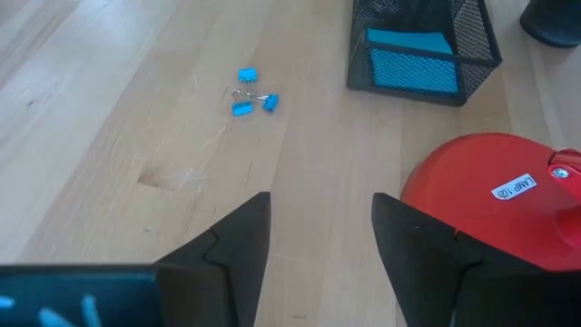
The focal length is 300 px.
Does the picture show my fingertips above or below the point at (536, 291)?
above

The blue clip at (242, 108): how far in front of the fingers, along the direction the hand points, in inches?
5.8 inches

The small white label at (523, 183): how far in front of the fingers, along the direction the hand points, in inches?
3.4 inches

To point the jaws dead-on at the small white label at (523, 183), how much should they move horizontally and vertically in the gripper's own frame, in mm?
148 millimetres to the right / 27 millimetres down

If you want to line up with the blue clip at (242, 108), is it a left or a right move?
left

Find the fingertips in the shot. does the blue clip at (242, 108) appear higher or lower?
higher

